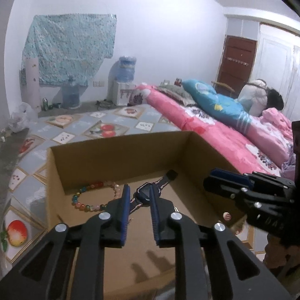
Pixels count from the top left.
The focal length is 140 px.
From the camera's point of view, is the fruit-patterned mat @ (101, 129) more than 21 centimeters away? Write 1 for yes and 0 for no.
1
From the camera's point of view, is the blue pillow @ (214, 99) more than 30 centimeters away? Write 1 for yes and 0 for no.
1
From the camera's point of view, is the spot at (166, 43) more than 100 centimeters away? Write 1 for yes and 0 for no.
1
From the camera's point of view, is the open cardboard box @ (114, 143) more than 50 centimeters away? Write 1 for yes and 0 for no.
0
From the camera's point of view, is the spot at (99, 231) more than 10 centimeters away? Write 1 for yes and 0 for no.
0
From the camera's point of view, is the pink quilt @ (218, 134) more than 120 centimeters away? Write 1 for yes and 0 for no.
0
